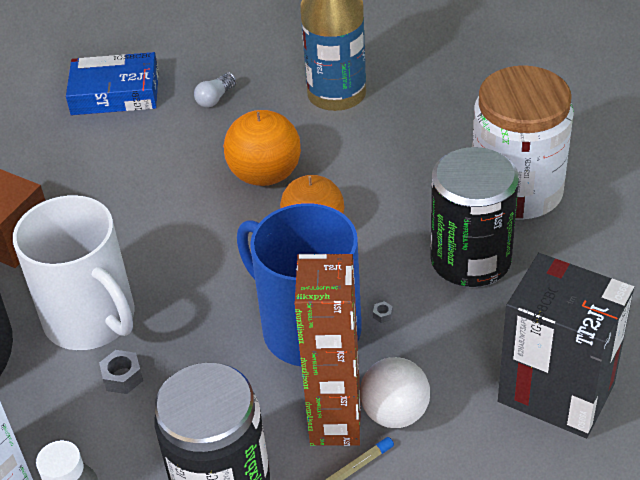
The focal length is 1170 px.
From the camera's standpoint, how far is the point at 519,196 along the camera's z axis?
108.8cm

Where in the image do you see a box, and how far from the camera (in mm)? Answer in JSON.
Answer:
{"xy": [112, 83], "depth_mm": 1255}

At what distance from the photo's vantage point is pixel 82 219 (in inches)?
40.61

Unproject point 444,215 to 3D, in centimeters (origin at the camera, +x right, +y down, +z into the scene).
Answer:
(10.7, -2.1, 100.7)

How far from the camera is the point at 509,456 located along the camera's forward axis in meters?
0.93

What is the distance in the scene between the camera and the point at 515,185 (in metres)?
0.99

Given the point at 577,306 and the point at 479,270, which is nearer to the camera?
the point at 577,306

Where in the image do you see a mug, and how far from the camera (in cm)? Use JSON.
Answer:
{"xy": [80, 283], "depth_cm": 97.6}

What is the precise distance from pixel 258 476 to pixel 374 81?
53.3cm

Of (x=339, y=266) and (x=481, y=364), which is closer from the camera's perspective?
(x=339, y=266)

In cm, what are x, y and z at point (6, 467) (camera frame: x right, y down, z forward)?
(-23.4, 16.9, 87.5)

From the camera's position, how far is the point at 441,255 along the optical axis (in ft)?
3.43

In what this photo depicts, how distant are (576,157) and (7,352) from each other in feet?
1.90

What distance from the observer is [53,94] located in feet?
4.24

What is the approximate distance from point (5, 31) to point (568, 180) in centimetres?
68.1

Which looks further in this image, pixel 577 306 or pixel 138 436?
pixel 138 436

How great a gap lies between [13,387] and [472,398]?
1.285ft

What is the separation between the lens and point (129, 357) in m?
1.00

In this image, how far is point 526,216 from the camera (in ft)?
3.63
